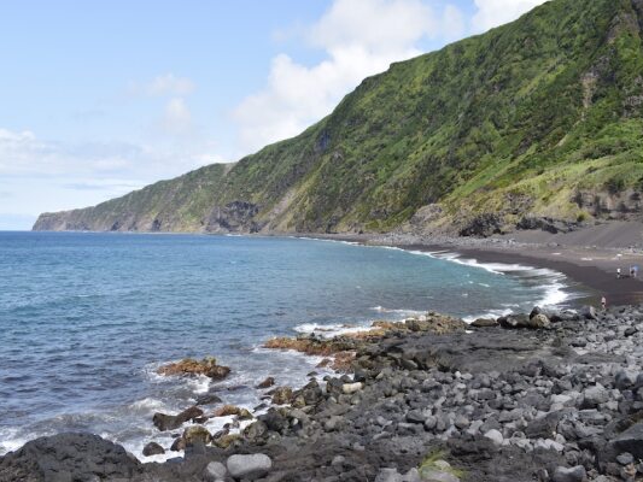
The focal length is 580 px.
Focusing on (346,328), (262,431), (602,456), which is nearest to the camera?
(602,456)

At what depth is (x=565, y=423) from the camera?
13022 millimetres

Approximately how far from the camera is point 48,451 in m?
14.0

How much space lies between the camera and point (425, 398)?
18.9m

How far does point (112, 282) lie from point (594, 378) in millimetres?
65230

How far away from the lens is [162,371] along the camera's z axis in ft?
92.5

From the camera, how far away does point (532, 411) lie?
14648 millimetres

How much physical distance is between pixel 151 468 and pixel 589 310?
84.6 feet

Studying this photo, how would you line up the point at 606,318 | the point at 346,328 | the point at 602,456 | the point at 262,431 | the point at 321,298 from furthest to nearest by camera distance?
the point at 321,298
the point at 346,328
the point at 606,318
the point at 262,431
the point at 602,456

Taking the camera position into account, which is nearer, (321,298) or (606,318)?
(606,318)

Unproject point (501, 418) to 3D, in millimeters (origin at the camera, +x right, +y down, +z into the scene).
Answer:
(4549, 4504, 14630)

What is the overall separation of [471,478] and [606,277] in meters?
45.0

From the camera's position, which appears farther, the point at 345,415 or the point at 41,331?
the point at 41,331

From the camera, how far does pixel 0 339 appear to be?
121ft

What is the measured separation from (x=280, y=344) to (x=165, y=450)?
14.8 m

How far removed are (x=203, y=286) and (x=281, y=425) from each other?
156ft

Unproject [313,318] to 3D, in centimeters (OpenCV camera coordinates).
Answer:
(-61, 565, 4200)

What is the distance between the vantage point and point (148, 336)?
37.3m

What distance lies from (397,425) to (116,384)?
15.3 metres

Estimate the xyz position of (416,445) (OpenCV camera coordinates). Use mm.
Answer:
(2241, 4809, 13608)

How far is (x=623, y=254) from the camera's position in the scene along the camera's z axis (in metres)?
66.9

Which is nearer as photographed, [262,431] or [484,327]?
[262,431]

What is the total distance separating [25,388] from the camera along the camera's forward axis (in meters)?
25.7
